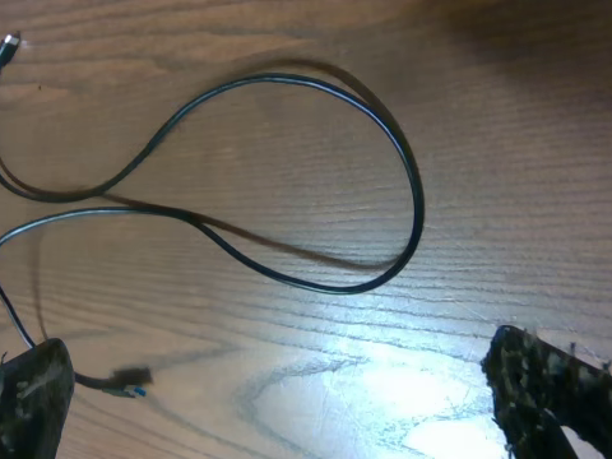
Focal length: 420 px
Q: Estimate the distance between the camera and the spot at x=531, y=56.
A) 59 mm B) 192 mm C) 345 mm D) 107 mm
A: B) 192 mm
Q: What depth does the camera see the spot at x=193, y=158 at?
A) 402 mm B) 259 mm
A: B) 259 mm
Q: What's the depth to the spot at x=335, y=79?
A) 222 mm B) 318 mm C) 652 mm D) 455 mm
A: A) 222 mm
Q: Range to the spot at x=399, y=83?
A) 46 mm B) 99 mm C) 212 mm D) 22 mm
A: C) 212 mm
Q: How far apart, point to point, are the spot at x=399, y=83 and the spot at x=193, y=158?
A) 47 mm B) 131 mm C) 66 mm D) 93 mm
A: B) 131 mm
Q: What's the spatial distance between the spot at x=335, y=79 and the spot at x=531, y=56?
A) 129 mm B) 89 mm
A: B) 89 mm
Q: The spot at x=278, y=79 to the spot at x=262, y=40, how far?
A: 25 mm
